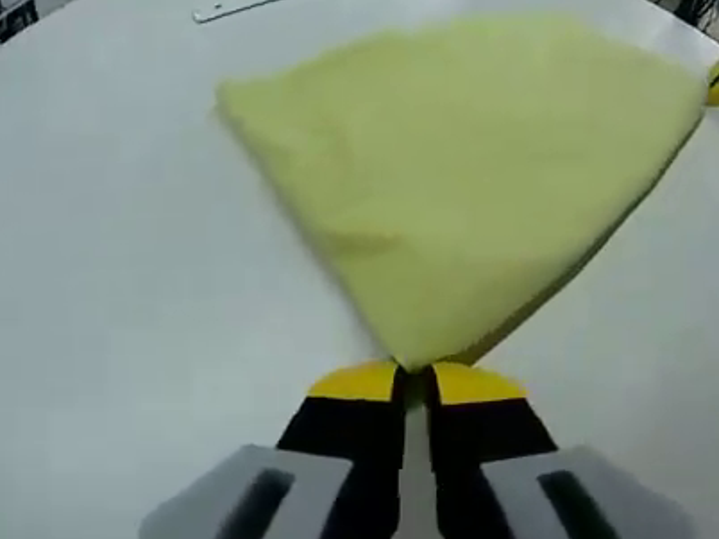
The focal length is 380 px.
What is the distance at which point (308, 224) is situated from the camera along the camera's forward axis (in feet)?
0.538

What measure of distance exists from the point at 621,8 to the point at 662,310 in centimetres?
52.3

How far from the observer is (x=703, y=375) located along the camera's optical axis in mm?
113

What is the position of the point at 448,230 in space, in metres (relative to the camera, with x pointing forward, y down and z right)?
(0.155, -0.016, 0.037)

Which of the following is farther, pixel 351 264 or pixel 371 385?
pixel 351 264

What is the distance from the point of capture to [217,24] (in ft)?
0.994

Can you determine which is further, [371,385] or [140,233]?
[140,233]

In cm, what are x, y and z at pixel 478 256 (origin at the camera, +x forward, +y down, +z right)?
(14.8, -0.4, 4.8)

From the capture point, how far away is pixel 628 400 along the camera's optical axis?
0.115 meters

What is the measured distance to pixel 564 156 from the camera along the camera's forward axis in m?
0.179

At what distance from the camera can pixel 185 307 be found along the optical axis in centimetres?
14.8

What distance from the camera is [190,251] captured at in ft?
0.534

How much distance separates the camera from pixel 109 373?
132mm

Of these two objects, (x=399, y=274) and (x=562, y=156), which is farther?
(x=562, y=156)

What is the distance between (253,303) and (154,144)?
5.37 inches

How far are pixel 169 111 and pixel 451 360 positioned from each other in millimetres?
235

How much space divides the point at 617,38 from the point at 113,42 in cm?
58.7

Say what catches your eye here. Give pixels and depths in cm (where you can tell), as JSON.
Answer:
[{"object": "yellow garment", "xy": [476, 167], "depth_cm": 17.6}, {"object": "white table", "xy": [54, 282]}]
